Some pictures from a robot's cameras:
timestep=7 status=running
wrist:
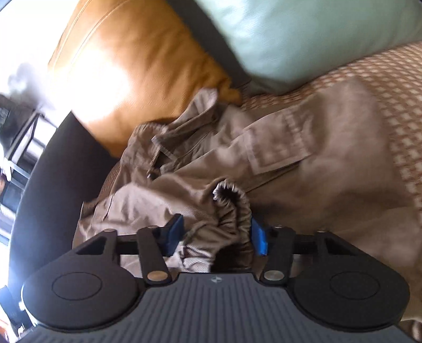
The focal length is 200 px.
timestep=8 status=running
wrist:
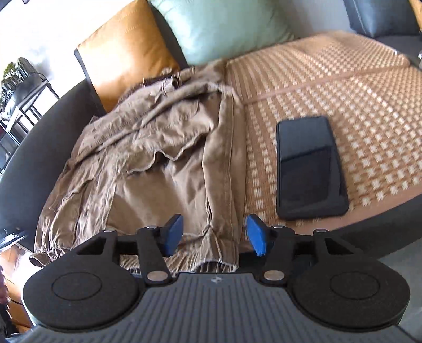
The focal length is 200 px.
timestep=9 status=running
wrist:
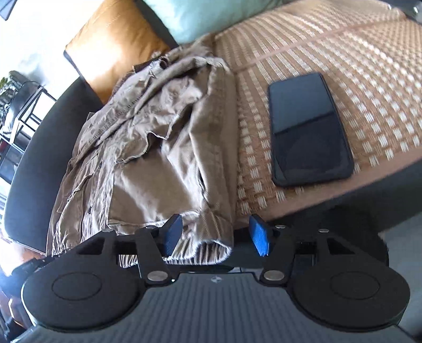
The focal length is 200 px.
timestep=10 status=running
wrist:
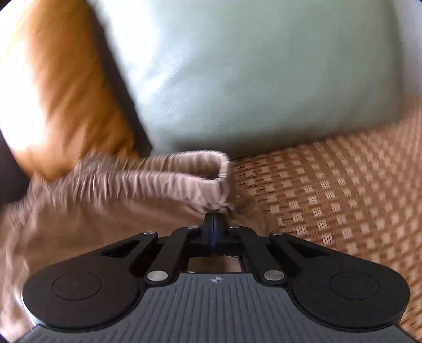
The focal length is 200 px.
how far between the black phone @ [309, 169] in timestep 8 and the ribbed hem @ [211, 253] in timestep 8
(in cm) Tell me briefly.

They're about 13.6 cm apart.

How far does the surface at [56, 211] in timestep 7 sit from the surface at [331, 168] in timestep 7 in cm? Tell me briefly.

Straight line: 64.1 cm.

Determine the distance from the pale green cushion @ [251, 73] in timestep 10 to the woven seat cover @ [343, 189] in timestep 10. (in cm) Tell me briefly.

About 15.1 cm, straight-line.

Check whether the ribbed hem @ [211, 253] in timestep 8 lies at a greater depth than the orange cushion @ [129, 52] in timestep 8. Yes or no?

No.

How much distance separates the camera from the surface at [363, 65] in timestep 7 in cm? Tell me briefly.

Roughly 19.2 cm.

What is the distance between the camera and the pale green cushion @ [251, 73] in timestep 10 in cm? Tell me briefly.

Around 17.9 cm.

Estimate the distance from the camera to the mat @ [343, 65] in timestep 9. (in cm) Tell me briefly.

19.9 cm from the camera.

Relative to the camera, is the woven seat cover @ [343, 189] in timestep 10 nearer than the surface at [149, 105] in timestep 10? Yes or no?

Yes.

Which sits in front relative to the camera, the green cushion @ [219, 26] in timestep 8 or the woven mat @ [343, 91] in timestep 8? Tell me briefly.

The woven mat.

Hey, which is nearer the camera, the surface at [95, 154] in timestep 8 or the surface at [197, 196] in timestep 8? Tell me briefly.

The surface at [197, 196] in timestep 8 is nearer.

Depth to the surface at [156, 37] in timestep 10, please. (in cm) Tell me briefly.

That's 16.7 cm.

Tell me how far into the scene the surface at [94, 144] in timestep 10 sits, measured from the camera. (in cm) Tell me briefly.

The depth is 25.7 cm.

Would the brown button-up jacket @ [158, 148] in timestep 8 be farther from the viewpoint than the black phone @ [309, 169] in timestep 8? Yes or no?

Yes.

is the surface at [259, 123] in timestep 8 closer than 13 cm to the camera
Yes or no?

No.

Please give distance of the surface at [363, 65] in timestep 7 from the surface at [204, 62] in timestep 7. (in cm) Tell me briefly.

Just about 25.5 cm.

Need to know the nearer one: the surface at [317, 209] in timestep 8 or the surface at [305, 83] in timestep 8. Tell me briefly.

I'd say the surface at [317, 209] in timestep 8.

